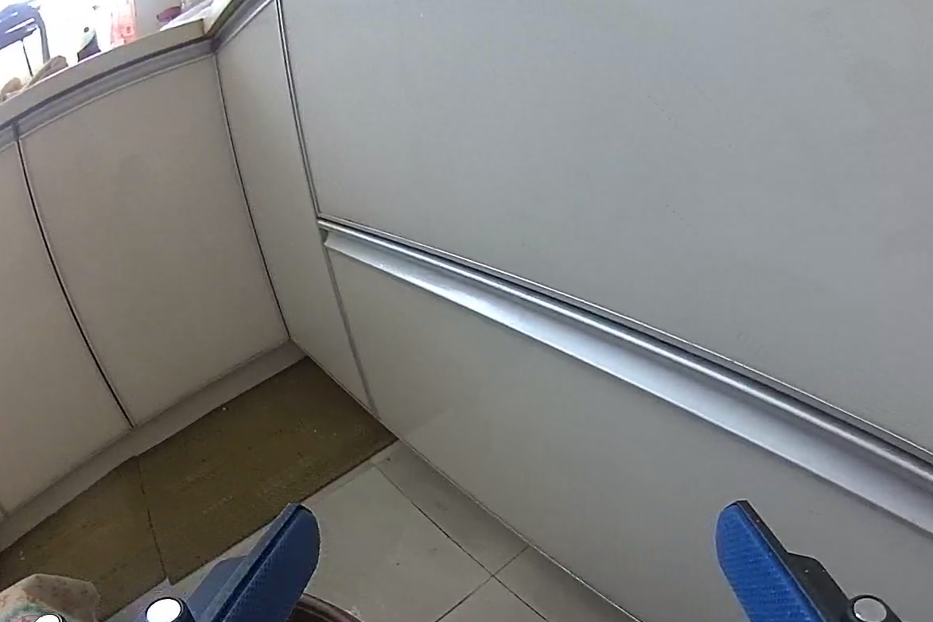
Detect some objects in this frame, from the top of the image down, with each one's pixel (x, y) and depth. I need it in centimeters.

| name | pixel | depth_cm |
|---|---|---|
| white kitchen cabinet | [260, 115] | 56.5 |
| white kitchen cabinet | [145, 215] | 66.3 |

